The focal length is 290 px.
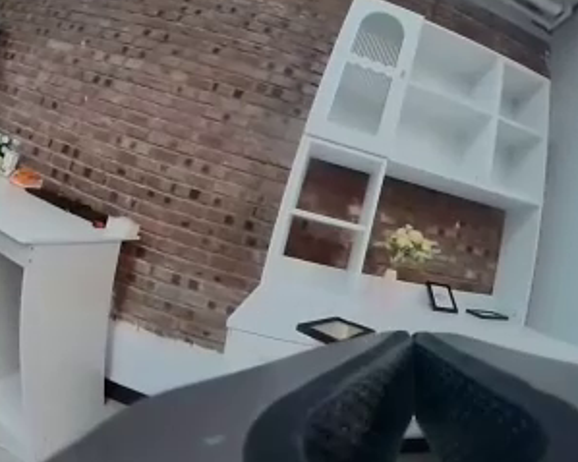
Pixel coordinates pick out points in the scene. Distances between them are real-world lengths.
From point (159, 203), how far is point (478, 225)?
143.5 centimetres

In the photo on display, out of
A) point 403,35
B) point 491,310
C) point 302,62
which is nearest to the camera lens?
point 403,35

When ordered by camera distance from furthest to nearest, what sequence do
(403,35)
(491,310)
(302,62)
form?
(302,62)
(491,310)
(403,35)

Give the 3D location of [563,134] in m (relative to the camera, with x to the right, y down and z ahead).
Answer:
(1.448, -0.507, 1.041)

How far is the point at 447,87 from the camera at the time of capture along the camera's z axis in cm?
110.0

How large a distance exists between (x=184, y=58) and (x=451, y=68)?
1245mm

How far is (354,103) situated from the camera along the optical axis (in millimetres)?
941

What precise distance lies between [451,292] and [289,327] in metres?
0.80

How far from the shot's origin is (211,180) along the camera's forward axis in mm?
1268

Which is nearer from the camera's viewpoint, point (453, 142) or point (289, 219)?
point (289, 219)

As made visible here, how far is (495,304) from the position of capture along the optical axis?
1074 mm

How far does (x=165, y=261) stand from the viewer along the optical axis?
4.203ft

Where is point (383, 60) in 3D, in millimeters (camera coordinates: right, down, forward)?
(304, -618, 909)

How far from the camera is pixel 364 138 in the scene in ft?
2.98

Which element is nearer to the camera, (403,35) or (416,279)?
(403,35)

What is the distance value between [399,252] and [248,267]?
1.998ft

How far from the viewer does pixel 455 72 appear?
3.516 ft

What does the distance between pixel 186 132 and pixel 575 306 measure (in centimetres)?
190.6

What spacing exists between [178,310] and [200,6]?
1376 millimetres

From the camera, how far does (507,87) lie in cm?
99.9

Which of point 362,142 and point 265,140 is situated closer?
point 362,142

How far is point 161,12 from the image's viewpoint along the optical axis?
1.28 meters

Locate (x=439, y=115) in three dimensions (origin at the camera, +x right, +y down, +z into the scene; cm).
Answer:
(60.9, -49.3, 104.8)
